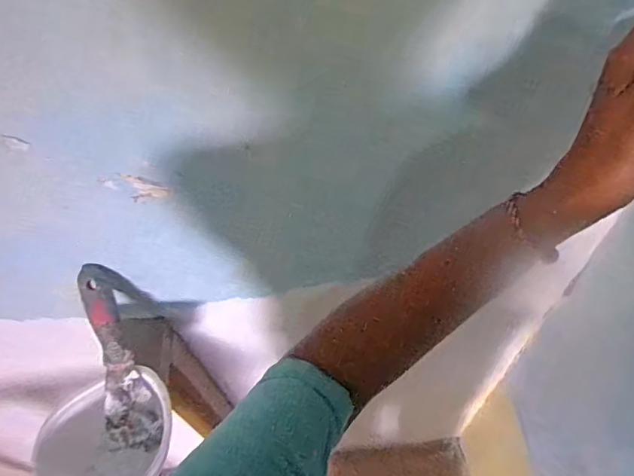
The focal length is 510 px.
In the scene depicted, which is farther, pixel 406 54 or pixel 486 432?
pixel 486 432

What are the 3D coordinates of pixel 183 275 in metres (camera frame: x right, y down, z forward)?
(-0.156, 0.044, 0.597)

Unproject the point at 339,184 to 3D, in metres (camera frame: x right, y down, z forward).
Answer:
(0.020, -0.047, 0.442)

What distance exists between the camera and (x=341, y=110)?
0.395 metres

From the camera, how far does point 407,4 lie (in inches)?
13.27

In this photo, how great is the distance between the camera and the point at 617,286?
1.832ft

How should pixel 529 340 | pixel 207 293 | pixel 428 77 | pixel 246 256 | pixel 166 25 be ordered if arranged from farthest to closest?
1. pixel 529 340
2. pixel 207 293
3. pixel 246 256
4. pixel 428 77
5. pixel 166 25

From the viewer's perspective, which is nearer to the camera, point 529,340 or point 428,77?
point 428,77

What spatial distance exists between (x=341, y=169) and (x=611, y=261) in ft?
1.112

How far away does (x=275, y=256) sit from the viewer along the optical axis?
1.773ft

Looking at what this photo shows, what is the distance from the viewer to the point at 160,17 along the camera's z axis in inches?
12.86

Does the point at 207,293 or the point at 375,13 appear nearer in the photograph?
the point at 375,13

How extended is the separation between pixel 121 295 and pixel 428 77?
16.61 inches

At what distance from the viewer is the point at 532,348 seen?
0.803m

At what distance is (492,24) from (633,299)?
0.356 meters

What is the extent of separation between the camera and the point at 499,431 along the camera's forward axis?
4.172 ft

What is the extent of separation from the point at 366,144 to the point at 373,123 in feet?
0.061

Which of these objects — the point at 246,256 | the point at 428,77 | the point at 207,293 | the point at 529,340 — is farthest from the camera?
the point at 529,340

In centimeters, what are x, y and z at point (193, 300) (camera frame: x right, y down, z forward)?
(-15.3, 7.7, 63.0)

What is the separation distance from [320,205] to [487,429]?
3.483ft

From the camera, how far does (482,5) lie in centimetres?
33.4

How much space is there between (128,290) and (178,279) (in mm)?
59

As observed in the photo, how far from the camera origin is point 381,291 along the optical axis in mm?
344
